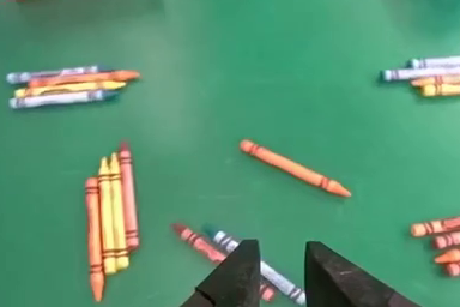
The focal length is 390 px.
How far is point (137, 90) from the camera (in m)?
0.337
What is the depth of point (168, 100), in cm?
33.3
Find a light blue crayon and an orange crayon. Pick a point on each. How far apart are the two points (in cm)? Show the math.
Light blue crayon: pixel (96, 95), depth ≈ 32.8 cm
Orange crayon: pixel (261, 152), depth ≈ 30.5 cm
Offset across the image ≈ 14.8 cm
Depth offset = 32.8 - 30.5 = 2.3 cm
Distance = √(offset across the image² + depth offset²) = √(14.8² + 2.3²) = 15.0 cm
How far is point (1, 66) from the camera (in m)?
0.350
